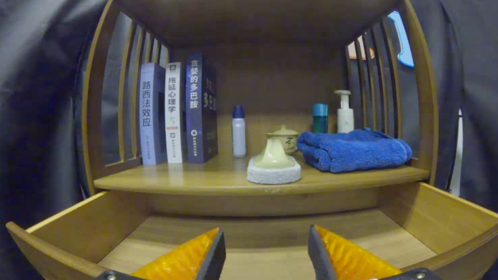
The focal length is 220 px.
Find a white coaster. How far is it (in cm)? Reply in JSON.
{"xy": [274, 176], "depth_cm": 28.0}
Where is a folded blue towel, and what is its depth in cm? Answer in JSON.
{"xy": [354, 150], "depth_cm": 32.6}
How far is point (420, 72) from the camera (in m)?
0.289
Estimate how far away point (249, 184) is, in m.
0.285
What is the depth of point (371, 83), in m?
0.470
